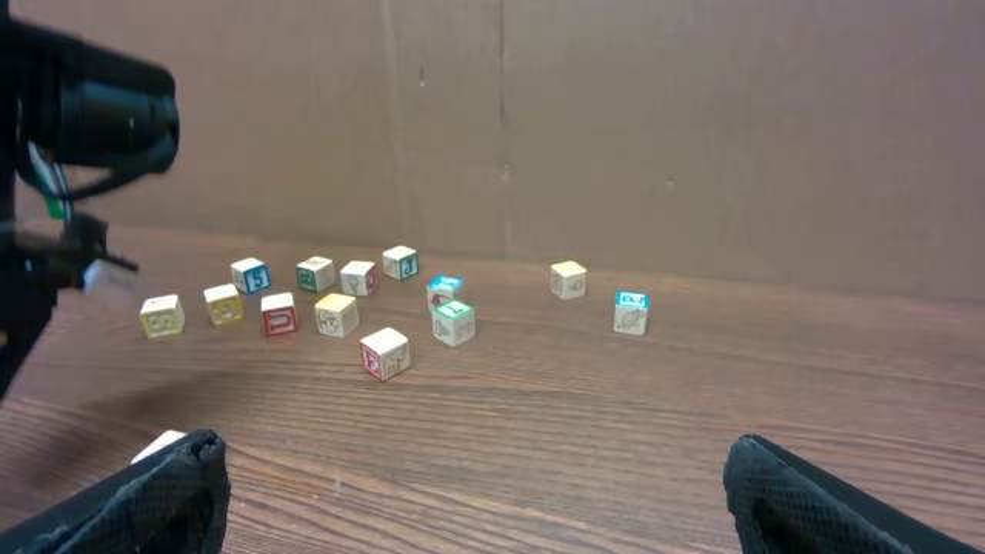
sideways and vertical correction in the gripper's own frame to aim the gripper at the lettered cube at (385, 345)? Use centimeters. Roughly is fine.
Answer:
9 centimetres to the left and 16 centimetres down
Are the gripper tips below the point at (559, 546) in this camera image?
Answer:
no
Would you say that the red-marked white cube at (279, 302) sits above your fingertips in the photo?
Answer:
yes
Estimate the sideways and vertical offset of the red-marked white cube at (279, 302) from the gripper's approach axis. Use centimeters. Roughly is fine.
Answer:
21 centimetres to the left and 16 centimetres down
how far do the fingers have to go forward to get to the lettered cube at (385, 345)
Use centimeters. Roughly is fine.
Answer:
29 centimetres
